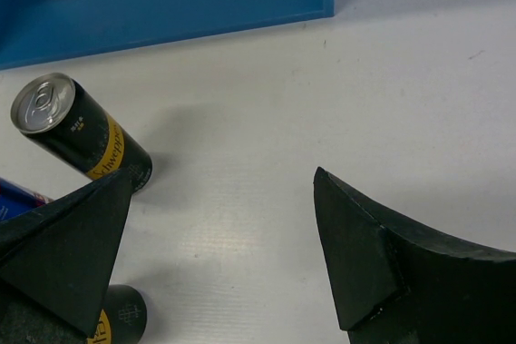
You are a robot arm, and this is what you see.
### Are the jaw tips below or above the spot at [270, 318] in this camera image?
above

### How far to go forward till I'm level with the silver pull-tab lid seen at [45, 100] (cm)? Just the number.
10.7

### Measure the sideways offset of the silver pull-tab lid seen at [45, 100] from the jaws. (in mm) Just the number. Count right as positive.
-136

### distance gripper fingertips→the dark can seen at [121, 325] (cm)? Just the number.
20.1

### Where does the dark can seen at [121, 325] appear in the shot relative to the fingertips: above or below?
below

